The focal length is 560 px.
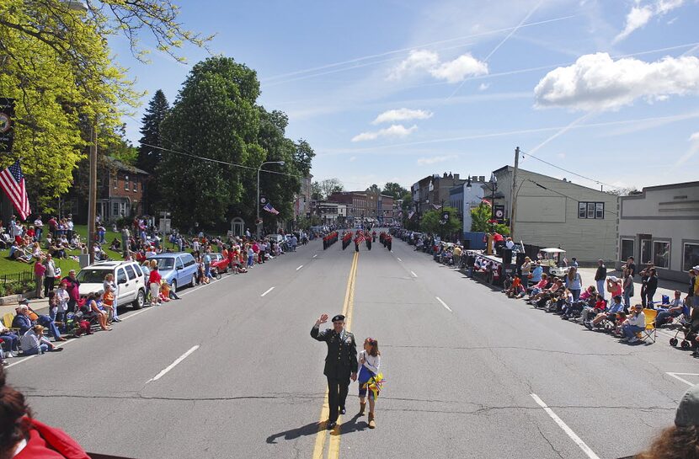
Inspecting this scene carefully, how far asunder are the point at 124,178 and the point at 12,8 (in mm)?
48266

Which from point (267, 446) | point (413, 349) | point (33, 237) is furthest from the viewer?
point (33, 237)

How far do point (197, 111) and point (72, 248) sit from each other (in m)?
19.3

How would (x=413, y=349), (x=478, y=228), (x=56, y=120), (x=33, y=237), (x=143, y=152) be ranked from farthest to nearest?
(x=143, y=152) → (x=478, y=228) → (x=33, y=237) → (x=56, y=120) → (x=413, y=349)

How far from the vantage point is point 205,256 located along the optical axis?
2908 centimetres

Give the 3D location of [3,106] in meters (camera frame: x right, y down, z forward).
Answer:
(-8.42, -3.00, 13.65)

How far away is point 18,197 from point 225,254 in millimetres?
14076

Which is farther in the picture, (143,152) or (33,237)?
(143,152)

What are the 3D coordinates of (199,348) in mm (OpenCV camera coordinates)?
(-3405, 2690, 12688)

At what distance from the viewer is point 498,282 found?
28250 mm

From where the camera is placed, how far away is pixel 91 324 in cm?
1568

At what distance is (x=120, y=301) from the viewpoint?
18.0 metres

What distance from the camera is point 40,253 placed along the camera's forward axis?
25.6 meters

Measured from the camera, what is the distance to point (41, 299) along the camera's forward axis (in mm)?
20844

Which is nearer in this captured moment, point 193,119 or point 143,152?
point 193,119

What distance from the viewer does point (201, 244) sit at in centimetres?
3803

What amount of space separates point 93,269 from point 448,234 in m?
53.8

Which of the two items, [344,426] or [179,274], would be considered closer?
[344,426]

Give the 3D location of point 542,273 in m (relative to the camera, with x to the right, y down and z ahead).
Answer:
(8.03, 1.82, 23.28)

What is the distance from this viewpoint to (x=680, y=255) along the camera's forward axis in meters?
30.1

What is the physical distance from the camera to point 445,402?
891 centimetres

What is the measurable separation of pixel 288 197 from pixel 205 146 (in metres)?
18.0

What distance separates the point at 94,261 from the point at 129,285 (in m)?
9.66
